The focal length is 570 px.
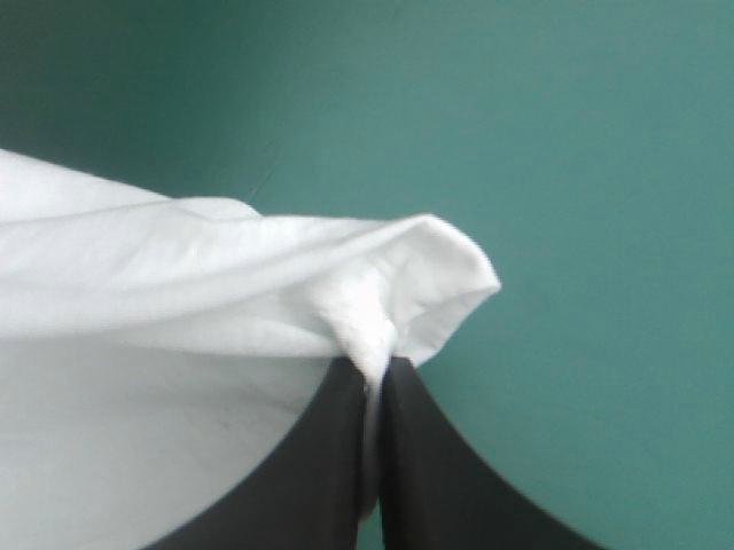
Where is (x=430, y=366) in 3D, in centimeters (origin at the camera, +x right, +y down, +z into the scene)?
(2.3, 4.2, 20.3)

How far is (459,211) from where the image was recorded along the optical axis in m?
0.203

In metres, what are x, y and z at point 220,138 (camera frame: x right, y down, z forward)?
(-0.050, -0.038, 0.197)

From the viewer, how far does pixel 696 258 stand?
20.6 centimetres

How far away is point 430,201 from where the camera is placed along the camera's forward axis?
7.94 inches

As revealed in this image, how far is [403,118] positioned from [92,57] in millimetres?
108

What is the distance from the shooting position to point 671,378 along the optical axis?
207 mm

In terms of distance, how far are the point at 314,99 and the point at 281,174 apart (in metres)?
0.029

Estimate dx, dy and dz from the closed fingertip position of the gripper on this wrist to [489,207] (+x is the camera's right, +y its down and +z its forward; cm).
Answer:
(4.3, -4.7, 8.0)

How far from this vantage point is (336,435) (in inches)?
3.37

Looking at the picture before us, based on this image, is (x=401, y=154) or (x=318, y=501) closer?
(x=318, y=501)

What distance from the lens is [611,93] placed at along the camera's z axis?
203 millimetres

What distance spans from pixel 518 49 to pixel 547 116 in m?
0.025

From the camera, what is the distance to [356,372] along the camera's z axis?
10.9 centimetres

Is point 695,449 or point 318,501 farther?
point 695,449

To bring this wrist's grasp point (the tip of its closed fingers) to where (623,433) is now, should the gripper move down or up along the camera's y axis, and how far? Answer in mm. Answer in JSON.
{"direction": "down", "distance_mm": 35}

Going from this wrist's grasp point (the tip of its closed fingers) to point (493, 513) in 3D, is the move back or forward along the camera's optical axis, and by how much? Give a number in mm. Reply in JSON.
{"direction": "back", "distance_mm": 56}

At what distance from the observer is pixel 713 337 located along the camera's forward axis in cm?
20.7

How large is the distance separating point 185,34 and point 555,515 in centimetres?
21.3

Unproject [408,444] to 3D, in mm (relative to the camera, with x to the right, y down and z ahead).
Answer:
(6, 29, 84)

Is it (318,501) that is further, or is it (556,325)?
(556,325)

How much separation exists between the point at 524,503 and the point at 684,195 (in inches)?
6.81

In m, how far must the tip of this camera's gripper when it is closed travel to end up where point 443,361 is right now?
0.086

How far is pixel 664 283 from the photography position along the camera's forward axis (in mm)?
206

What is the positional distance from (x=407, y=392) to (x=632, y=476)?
150 millimetres
